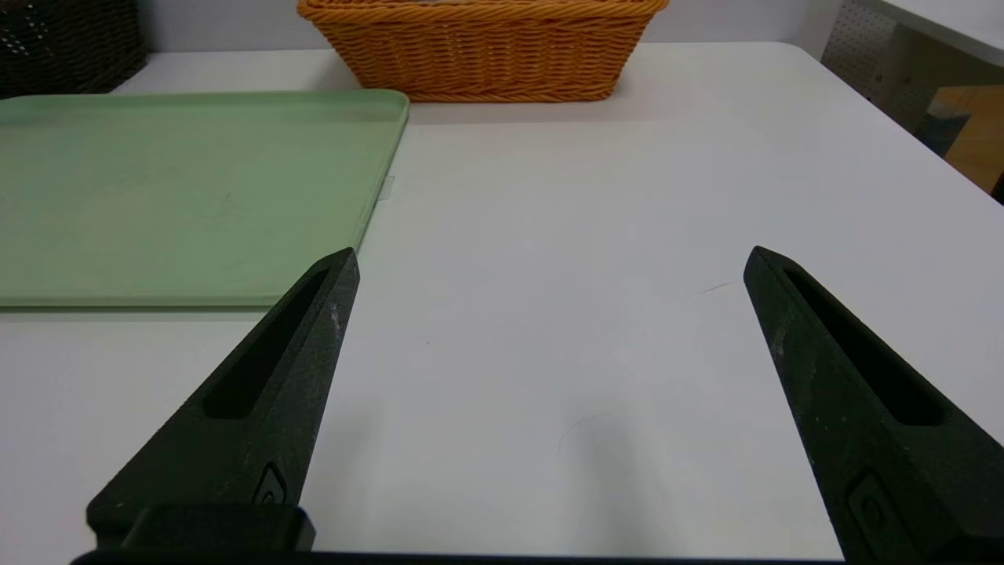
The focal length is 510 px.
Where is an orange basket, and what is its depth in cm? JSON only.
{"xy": [441, 49], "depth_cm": 41.1}
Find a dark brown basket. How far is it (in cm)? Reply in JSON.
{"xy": [71, 40], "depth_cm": 44.5}
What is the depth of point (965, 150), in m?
1.741
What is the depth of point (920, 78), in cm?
77.2
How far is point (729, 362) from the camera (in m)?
0.233
